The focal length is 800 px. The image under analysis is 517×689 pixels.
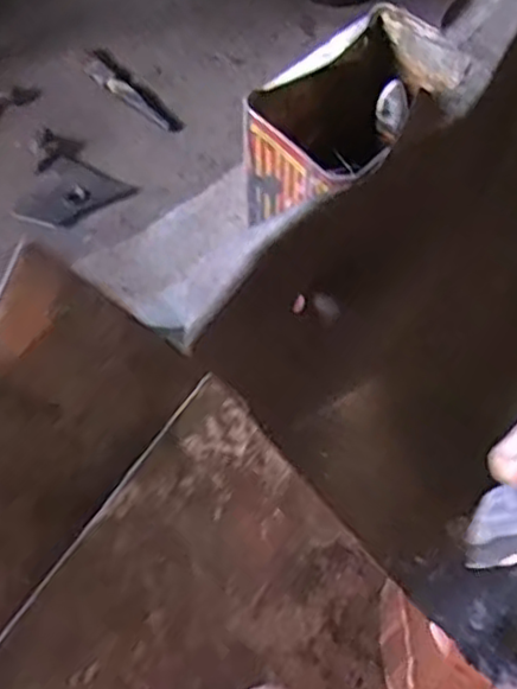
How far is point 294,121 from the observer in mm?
566

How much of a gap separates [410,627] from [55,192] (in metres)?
0.647

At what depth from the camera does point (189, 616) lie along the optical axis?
182mm

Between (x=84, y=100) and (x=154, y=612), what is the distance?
754 mm

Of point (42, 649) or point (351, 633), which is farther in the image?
point (351, 633)

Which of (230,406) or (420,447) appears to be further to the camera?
(420,447)

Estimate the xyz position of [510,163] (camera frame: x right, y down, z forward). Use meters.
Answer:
(0.225, -0.160, 0.678)

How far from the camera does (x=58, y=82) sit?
2.835ft

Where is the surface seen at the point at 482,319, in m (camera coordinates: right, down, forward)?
(0.175, -0.019, 0.614)

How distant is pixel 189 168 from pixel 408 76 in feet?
0.911

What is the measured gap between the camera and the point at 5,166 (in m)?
0.788

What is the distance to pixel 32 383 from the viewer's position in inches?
8.48

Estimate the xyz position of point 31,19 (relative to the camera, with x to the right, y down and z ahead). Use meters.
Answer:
(-0.287, -0.409, 0.992)

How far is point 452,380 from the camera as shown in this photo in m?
0.590

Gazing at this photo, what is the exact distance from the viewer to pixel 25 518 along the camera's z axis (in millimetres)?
195

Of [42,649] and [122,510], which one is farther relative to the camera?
[122,510]

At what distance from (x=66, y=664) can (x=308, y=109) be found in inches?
18.35

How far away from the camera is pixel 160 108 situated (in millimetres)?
839

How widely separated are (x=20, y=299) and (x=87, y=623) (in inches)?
3.56

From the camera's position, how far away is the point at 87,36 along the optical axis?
3.280ft

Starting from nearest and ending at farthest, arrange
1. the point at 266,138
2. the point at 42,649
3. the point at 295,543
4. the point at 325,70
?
the point at 42,649
the point at 295,543
the point at 266,138
the point at 325,70

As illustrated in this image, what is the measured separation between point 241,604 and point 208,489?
0.026 meters

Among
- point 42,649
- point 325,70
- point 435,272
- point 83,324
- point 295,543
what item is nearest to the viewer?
point 42,649
